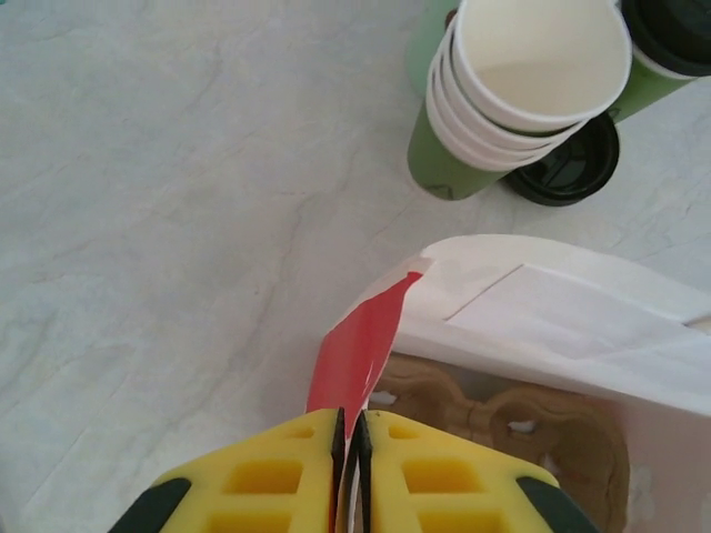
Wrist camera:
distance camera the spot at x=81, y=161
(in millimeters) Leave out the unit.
328
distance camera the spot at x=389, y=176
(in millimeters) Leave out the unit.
355
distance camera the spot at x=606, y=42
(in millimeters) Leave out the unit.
218
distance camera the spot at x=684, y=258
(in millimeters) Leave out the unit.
372
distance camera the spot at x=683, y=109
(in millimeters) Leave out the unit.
399
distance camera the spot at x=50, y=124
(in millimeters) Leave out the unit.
330
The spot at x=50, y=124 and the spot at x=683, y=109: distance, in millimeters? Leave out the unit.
544
